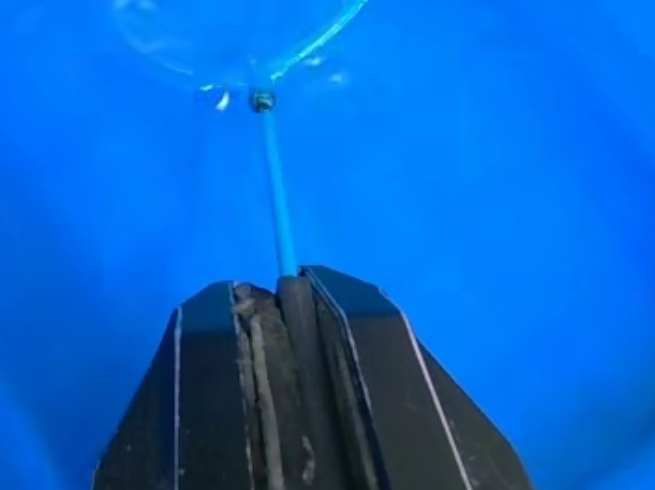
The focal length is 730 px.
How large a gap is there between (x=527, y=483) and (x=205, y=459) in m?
0.03

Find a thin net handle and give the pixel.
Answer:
[273,197]

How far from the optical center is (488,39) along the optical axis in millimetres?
191

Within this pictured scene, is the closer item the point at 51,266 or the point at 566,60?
the point at 51,266

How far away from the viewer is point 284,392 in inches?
2.71

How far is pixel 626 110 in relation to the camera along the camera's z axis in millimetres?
201

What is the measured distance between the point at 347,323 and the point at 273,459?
1.6 cm

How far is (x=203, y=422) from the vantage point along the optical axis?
0.06 metres

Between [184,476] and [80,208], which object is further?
[80,208]

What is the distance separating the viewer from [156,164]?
153 millimetres

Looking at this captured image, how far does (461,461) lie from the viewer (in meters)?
0.06

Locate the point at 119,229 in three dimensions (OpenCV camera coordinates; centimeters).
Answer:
(-4.3, -0.3, 14.5)

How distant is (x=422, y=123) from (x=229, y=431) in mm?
128

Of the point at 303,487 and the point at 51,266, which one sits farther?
the point at 51,266

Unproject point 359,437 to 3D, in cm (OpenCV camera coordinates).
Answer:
(0.3, 1.7, 6.4)

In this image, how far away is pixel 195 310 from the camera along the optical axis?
0.08m

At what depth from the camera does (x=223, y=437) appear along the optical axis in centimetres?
6.1

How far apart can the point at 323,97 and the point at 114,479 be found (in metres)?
0.12
